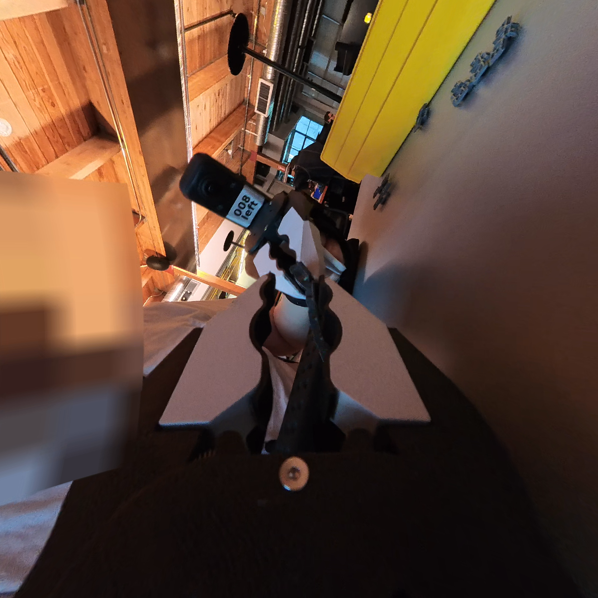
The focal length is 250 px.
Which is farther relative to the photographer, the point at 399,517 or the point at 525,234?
the point at 525,234

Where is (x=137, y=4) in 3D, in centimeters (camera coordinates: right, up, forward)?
(-149.1, 271.5, 231.3)

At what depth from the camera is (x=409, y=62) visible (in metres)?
0.282

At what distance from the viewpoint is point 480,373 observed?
0.100m

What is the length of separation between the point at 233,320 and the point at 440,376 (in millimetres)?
74

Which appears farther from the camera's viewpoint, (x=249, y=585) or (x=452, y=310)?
(x=452, y=310)

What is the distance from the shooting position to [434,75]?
289mm

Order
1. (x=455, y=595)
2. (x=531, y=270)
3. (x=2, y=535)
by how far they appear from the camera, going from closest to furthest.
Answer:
1. (x=455, y=595)
2. (x=531, y=270)
3. (x=2, y=535)

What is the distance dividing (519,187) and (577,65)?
0.058 m

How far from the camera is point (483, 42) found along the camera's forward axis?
22.7 centimetres

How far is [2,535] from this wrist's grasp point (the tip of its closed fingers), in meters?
0.368

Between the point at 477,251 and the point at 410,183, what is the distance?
0.554 feet

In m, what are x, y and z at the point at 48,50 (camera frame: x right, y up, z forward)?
(-2.230, 2.211, 2.236)

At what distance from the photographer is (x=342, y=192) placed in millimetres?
3130

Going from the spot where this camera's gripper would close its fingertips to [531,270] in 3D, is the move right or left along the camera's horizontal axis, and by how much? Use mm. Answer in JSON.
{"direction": "right", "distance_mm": 91}

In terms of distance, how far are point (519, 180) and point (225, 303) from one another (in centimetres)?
44.3

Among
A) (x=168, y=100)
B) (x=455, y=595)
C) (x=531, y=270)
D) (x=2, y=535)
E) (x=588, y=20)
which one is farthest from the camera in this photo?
(x=168, y=100)

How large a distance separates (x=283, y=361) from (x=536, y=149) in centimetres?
40.3

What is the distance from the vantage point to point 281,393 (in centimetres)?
36.4

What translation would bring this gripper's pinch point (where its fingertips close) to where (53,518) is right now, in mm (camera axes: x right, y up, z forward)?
(-239, -228, 93)

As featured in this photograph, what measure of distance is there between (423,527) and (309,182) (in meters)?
3.611

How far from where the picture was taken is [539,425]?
75 mm

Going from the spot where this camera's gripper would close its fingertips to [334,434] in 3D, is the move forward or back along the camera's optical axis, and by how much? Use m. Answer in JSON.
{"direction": "forward", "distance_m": 0.047}

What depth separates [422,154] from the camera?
26.4 cm

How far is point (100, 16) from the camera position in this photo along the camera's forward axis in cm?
213.8

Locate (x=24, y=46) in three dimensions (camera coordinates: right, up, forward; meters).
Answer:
(-2.262, 2.080, 2.067)

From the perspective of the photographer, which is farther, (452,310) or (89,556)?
(452,310)
